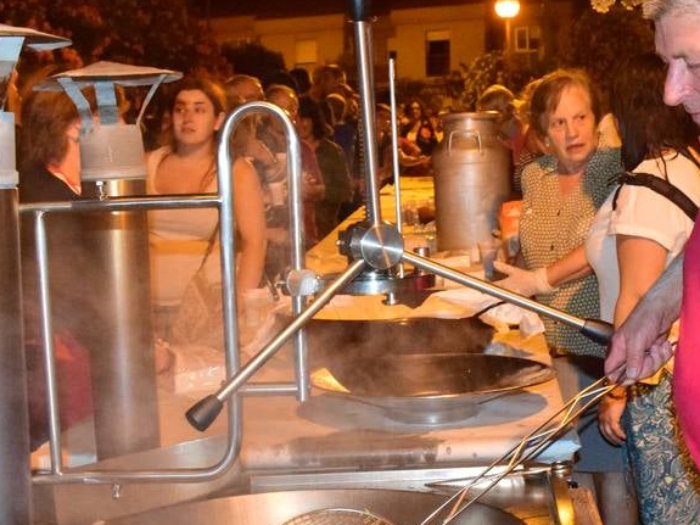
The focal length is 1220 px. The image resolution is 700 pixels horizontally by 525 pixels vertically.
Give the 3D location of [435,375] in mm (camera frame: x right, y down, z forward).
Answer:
(222, 293, 3155)

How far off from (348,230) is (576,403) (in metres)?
0.67

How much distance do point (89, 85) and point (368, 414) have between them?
1.08 meters

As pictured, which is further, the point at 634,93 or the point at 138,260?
the point at 634,93

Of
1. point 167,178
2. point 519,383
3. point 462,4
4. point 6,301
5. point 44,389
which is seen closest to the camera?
point 6,301

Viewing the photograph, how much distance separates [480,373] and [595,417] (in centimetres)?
158

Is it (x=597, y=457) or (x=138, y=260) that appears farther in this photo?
(x=597, y=457)

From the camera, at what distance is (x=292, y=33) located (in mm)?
53738

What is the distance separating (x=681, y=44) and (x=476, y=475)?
3.53 feet

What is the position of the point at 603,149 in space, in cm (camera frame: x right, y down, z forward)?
(106, -48, 503)

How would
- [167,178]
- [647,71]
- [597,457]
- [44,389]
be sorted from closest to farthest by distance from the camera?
[44,389] → [647,71] → [597,457] → [167,178]

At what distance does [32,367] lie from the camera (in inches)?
128

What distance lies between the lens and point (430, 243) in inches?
289

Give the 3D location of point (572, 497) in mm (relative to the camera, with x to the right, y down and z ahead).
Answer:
(459, 485, 2486)

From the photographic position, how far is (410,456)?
276 cm

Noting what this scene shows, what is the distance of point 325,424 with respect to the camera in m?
3.03

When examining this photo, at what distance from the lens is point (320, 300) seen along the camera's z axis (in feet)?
6.21

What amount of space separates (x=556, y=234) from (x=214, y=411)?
345 cm

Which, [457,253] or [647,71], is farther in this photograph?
[457,253]

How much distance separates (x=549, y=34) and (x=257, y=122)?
10.1 meters

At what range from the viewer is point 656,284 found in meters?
2.59

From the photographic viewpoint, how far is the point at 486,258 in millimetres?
5556

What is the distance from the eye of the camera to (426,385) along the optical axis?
309cm
